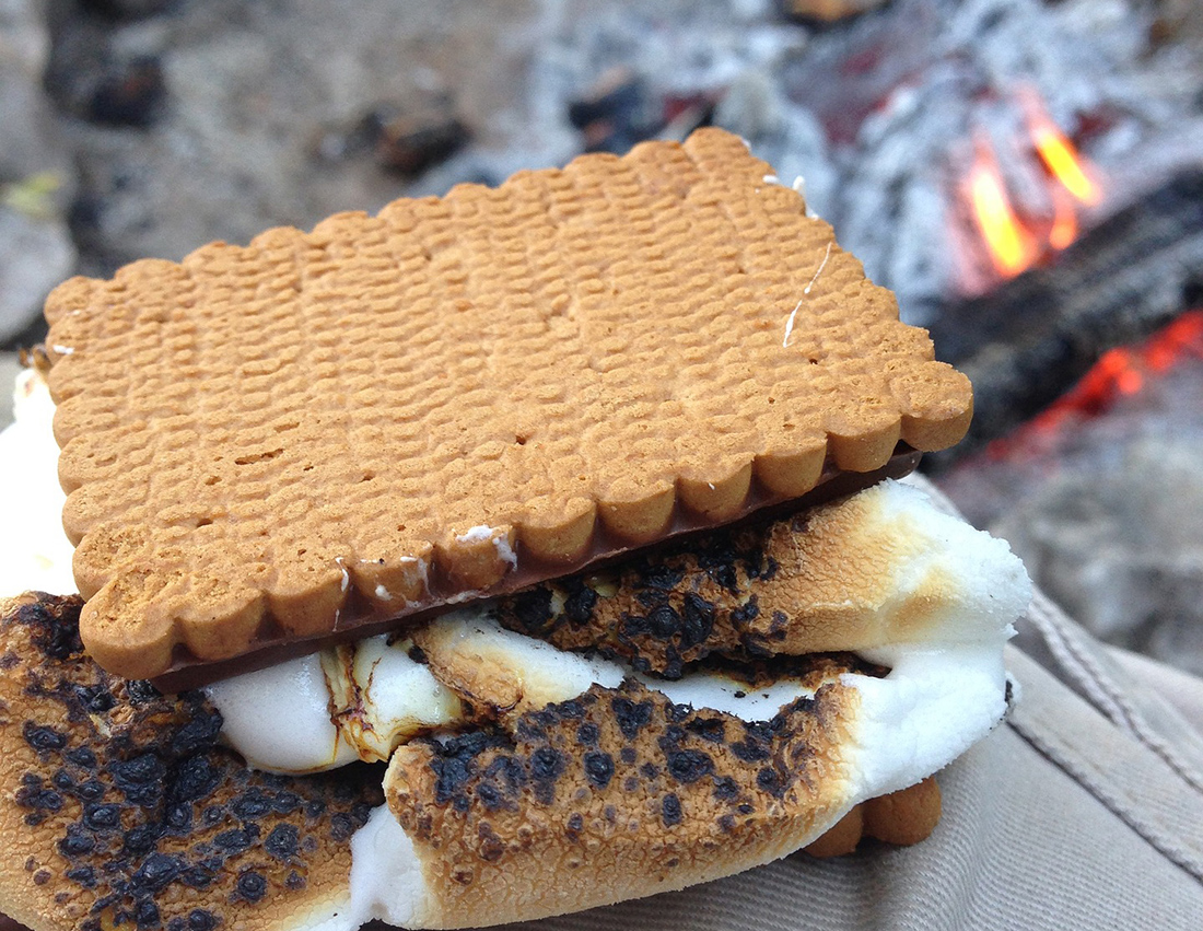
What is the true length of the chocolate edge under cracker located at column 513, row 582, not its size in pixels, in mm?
56
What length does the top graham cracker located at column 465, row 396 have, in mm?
63
